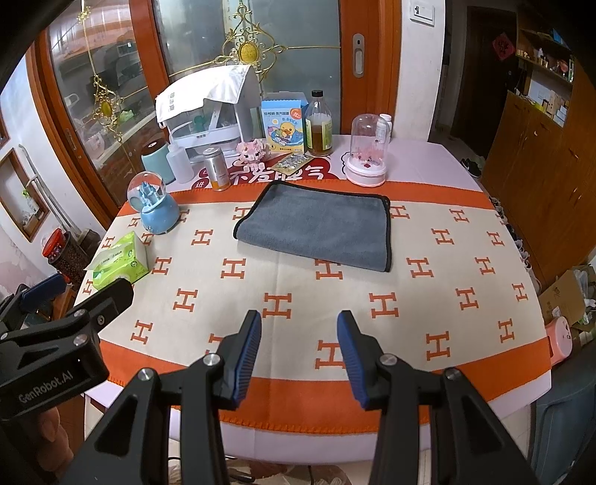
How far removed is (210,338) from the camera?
13.04 inches

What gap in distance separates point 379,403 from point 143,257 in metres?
0.519

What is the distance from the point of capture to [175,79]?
21.16 inches

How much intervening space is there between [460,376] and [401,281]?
1.071 ft

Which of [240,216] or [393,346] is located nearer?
[393,346]

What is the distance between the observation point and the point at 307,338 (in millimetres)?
326

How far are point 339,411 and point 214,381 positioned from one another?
0.261 meters

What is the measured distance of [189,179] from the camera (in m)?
0.611

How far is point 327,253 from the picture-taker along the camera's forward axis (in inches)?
15.38

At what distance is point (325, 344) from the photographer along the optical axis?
1.044 ft

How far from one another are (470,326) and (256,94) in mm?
839

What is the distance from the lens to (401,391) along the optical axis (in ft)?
0.205

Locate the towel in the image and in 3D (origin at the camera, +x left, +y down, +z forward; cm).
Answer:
(317, 228), at (-3.6, -5.4, 43.6)

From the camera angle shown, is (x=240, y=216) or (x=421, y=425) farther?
(x=240, y=216)

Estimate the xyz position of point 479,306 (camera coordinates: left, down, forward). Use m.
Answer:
(-0.336, 0.093, 0.319)

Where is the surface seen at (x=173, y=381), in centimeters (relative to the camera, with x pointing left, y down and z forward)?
(4.9, 4.9, 7.0)

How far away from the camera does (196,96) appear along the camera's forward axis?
461 mm

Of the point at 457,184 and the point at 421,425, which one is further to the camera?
the point at 457,184
